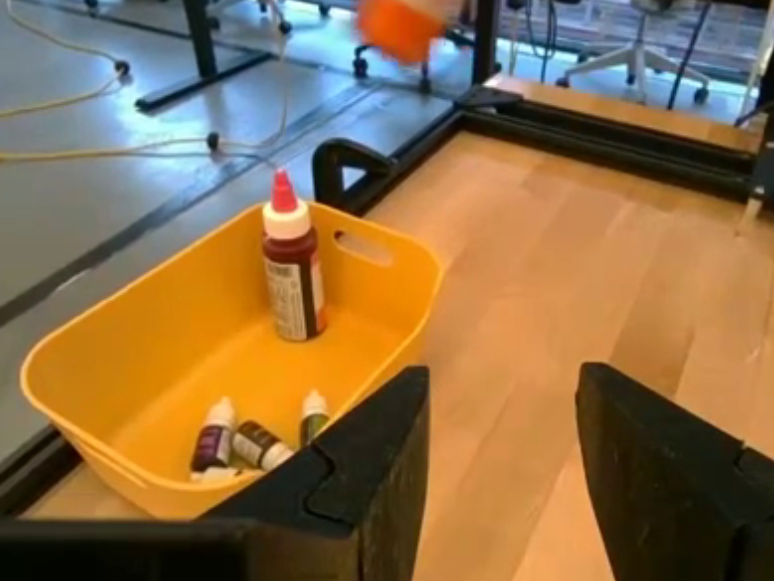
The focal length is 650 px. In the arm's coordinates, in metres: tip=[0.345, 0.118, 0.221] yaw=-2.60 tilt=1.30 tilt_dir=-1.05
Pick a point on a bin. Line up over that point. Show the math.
Bin: pixel (207, 387)
Where the gripper would land: below the image
Error right in the image ≈ -0.152 m
Error up in the image ≈ 0.211 m
Image right, in the arm's axes = (cos(yaw), sin(yaw)) = (cos(-2.60), sin(-2.60)) = (-0.857, -0.516)
Image up, in the arm's axes = (-sin(yaw), cos(yaw)) = (0.516, -0.857)
Move = error right * image right + error up * image up = -0.152 * (-0.857, -0.516) + 0.211 * (0.516, -0.857) = (0.239, -0.102) m
Target = tip + move = (0.345, 0.118) + (0.239, -0.102) = (0.584, 0.016) m
Length of the move = sqrt(0.239^2 + (-0.102)^2) = 0.260 m
Lined up to begin with (within 0.02 m)? 0.260 >= 0.02, so no
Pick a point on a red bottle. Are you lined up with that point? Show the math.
Red bottle: pixel (287, 275)
Where the gripper would land: below the image
Error right in the image ≈ -0.105 m
Error up in the image ≈ 0.254 m
Image right, in the arm's axes = (cos(yaw), sin(yaw)) = (cos(-2.60), sin(-2.60)) = (-0.857, -0.516)
Image up, in the arm's axes = (-sin(yaw), cos(yaw)) = (0.516, -0.857)
Move = error right * image right + error up * image up = -0.105 * (-0.857, -0.516) + 0.254 * (0.516, -0.857) = (0.221, -0.163) m
Target = tip + move = (0.345, 0.118) + (0.221, -0.163) = (0.566, -0.045) m
Length of the move = sqrt(0.221^2 + (-0.163)^2) = 0.275 m
Lined up (within 0.02 m)? 0.275 >= 0.02, so no
